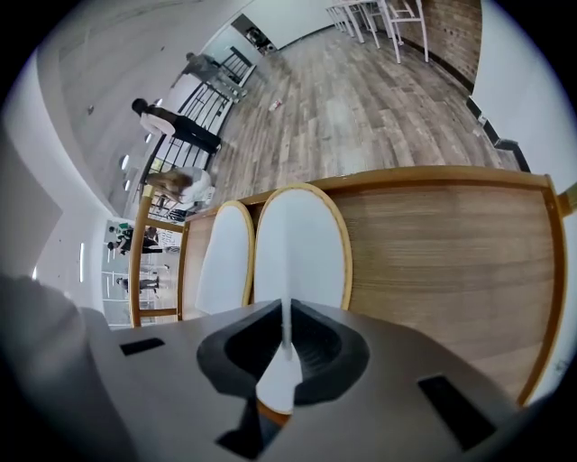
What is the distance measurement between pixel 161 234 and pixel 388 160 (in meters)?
2.14

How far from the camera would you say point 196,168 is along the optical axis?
1.54 metres

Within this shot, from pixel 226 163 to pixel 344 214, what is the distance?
83.91 inches

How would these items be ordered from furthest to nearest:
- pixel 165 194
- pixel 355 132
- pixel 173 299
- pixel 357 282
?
pixel 173 299 → pixel 165 194 → pixel 355 132 → pixel 357 282

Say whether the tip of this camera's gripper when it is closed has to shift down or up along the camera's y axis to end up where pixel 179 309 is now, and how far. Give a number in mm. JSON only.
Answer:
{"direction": "down", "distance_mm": 145}

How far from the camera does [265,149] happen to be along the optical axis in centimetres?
129.8

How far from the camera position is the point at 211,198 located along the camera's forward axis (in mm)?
1789

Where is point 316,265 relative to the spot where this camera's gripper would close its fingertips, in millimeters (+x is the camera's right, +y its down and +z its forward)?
(33, -26, 12)

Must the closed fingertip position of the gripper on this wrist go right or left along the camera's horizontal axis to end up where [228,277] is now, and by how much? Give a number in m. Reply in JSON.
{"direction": "left", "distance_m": 0.066}

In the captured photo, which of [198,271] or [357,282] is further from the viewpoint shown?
[198,271]

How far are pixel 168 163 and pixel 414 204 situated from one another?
3077 millimetres

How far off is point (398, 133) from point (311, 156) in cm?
63.5

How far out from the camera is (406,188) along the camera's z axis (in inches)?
3.42

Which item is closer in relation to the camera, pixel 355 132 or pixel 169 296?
pixel 355 132

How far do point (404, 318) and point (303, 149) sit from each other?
1225 mm

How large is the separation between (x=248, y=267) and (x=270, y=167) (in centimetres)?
124.5

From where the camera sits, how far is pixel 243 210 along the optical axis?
0.17m

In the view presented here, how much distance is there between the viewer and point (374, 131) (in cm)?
71.0

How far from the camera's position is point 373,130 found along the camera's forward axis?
0.71m

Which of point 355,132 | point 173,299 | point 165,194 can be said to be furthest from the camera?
point 173,299

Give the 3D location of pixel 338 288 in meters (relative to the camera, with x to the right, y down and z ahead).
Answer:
(0.044, 0.046, 0.111)

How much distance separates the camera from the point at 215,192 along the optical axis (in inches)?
68.49

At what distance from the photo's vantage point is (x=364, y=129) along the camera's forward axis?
2.462 feet

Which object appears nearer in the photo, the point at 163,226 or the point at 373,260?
the point at 373,260

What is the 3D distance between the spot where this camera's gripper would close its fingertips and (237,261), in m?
0.07

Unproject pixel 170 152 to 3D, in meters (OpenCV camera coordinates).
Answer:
(-2.119, -1.510, 1.796)

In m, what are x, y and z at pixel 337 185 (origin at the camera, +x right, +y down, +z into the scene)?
(0.044, -0.044, 0.113)
